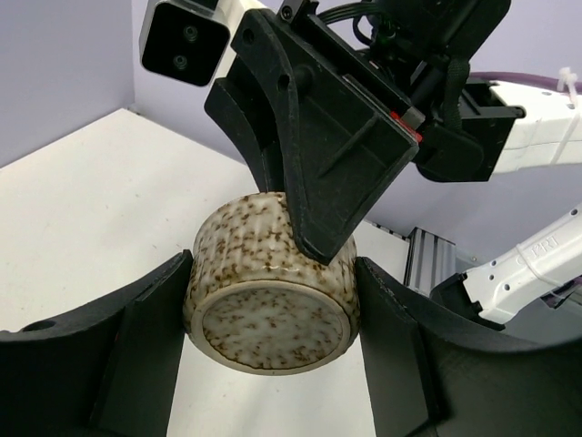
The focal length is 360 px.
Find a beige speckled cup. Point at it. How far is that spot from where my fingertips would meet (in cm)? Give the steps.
Where the fingertips would meet: pixel (275, 263), depth: about 14.9 cm
Beige speckled cup: pixel (269, 311), depth: about 12.2 cm
Forward = object depth - fingertip depth = 12.2 - 14.9 = -2.7 cm
Right of the fingertips: about -0.1 cm
Down from the fingertips: about 1.4 cm
Straight-line distance = sqrt(forward^2 + right^2 + down^2) = sqrt((-2.7)^2 + (-0.1)^2 + 1.4^2) = 3.0 cm
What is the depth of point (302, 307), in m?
0.120
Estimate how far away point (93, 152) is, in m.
0.667
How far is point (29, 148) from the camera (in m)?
0.619
